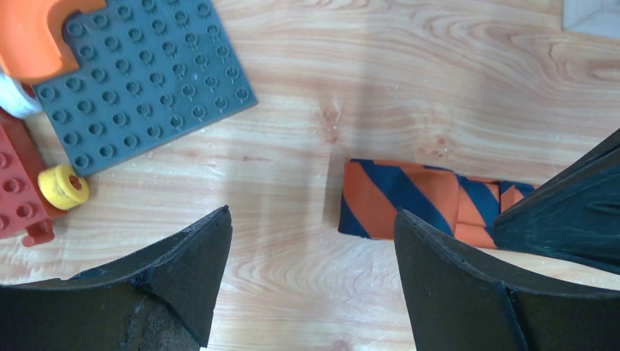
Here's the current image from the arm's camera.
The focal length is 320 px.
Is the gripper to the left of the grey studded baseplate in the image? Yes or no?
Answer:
No.
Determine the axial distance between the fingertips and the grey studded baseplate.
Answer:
The axial distance from the jaws to the grey studded baseplate is 10.0 centimeters.
